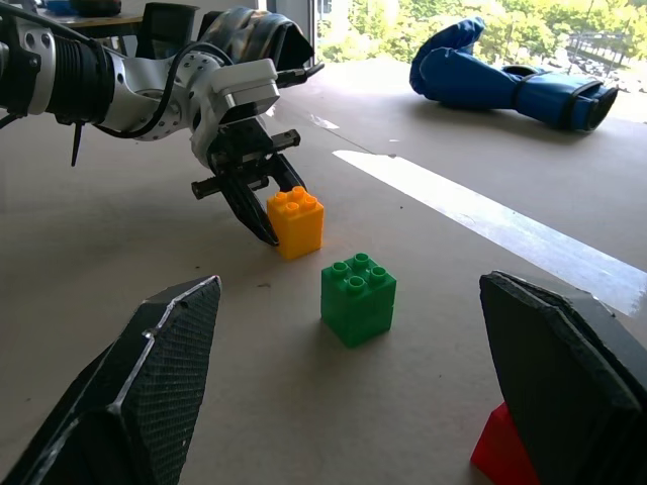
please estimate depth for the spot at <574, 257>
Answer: Approximately 0.288m.
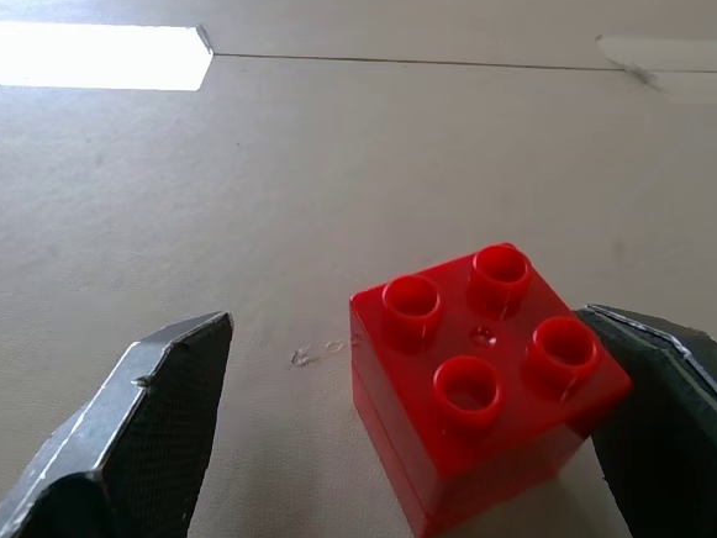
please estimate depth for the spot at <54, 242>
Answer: Approximately 0.135m.
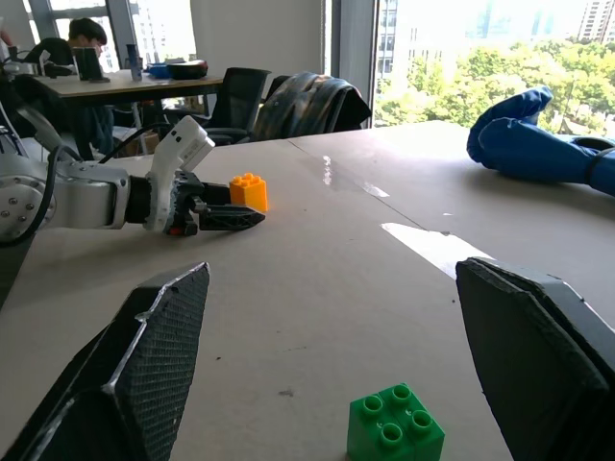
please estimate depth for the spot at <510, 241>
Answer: Approximately 0.379m.
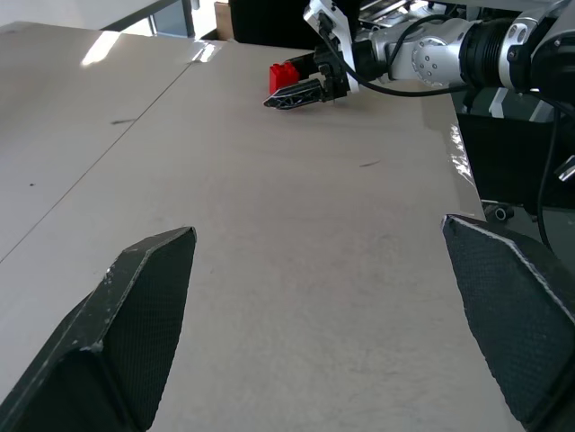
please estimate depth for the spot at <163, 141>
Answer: Approximately 0.393m.
